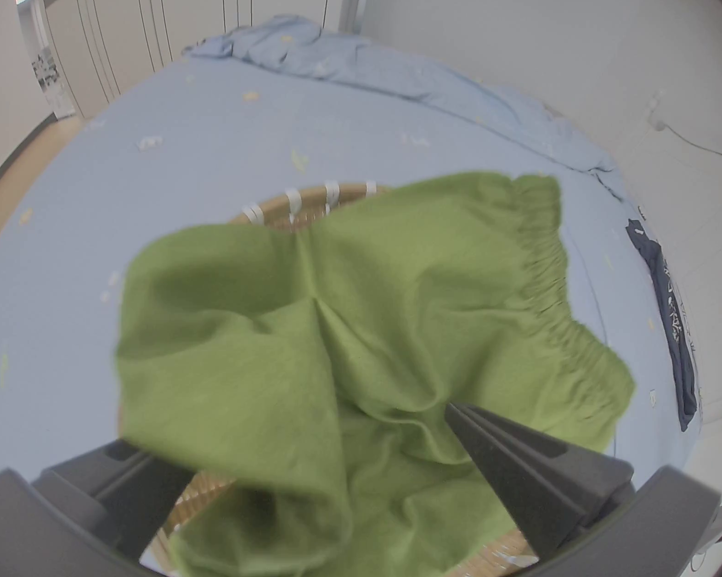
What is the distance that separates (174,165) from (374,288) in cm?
30.8

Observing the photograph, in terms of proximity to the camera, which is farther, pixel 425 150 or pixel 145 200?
pixel 425 150

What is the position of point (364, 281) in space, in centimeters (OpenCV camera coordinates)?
(0.2, -0.3, 11.0)

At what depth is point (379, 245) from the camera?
10.8 cm

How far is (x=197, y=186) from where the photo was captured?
0.218m

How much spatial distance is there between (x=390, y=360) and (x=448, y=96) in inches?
24.41

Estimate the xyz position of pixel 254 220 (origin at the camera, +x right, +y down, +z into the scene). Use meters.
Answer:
(-0.064, -0.041, 0.131)

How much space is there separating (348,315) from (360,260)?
0.026 meters

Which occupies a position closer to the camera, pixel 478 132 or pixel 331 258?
pixel 331 258

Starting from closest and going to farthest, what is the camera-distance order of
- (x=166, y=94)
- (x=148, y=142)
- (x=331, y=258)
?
(x=331, y=258)
(x=148, y=142)
(x=166, y=94)

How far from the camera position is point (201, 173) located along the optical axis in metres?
0.227

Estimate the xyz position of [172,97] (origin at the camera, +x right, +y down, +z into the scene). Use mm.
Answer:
(-368, -390, 302)

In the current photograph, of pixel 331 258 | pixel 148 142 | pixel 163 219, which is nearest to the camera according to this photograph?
pixel 331 258

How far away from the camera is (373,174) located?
0.280 metres

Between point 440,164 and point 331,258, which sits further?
point 440,164

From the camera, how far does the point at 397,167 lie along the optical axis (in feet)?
0.979

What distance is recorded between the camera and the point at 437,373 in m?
0.106

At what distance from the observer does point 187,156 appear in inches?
9.26

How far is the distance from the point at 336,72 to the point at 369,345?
0.562 m

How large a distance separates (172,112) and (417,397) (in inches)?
21.16

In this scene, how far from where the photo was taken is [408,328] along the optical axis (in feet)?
0.341

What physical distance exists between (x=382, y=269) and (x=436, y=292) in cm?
2.8

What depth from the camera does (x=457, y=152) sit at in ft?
1.186
